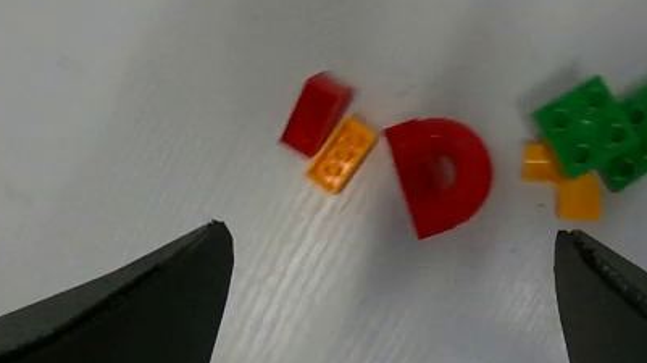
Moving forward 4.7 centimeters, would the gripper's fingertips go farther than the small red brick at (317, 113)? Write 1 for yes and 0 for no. 0
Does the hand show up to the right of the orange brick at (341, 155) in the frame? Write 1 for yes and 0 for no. 1
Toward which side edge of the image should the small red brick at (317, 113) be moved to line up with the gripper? Right
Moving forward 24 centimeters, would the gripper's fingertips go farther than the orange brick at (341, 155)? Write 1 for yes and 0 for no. 1
